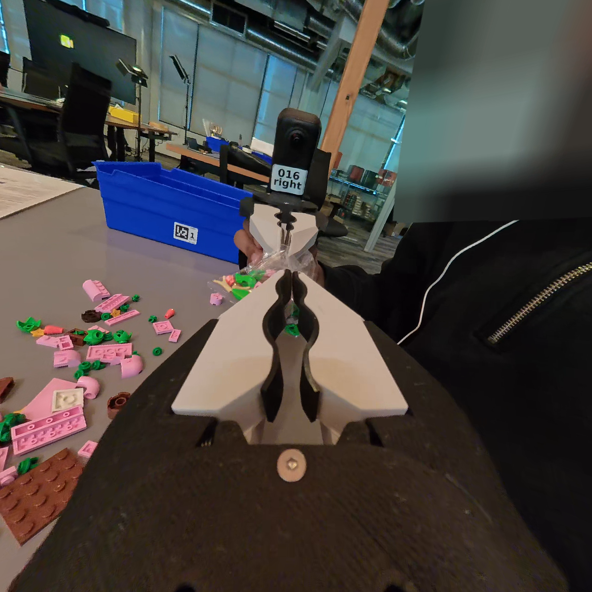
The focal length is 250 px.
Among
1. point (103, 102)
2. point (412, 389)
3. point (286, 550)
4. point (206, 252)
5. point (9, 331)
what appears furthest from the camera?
point (103, 102)

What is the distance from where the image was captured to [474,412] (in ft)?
0.669

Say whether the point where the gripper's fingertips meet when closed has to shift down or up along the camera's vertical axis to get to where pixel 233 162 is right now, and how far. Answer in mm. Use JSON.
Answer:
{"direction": "up", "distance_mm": 835}

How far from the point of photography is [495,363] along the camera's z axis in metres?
0.204

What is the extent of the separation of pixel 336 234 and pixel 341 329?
2.142 m

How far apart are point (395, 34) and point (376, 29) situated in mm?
1348

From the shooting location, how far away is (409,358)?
79 millimetres

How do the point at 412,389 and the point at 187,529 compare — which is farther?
the point at 412,389

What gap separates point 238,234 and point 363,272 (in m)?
0.245

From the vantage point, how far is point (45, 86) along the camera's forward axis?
3031 millimetres

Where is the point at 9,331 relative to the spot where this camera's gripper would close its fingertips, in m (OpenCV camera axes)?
(-0.244, 0.045, 0.059)

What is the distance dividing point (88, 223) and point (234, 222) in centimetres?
25.3

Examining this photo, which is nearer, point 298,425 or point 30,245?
point 298,425

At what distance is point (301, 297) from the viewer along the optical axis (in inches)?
4.66

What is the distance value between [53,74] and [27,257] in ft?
15.823

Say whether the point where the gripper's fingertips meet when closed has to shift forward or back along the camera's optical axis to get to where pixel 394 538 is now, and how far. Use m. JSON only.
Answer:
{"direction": "back", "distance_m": 0.111}

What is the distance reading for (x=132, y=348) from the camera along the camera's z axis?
0.756 ft

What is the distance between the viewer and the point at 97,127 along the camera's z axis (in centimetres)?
185.6

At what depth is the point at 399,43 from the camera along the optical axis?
10.037 ft

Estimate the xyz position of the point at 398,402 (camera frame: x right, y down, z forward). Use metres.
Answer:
(0.027, 0.029, 0.067)

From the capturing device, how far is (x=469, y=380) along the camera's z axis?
0.708ft

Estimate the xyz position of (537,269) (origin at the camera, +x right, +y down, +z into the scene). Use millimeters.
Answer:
(190, -21, 196)

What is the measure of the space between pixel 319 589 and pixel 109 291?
34.4 cm

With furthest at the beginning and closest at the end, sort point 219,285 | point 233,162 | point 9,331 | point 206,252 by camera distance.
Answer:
point 233,162 > point 206,252 > point 9,331 > point 219,285

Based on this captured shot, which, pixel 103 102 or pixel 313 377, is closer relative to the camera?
pixel 313 377

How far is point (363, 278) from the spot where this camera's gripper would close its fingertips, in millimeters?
284

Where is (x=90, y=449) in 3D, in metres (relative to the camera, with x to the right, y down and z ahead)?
(-0.129, 0.096, 0.156)
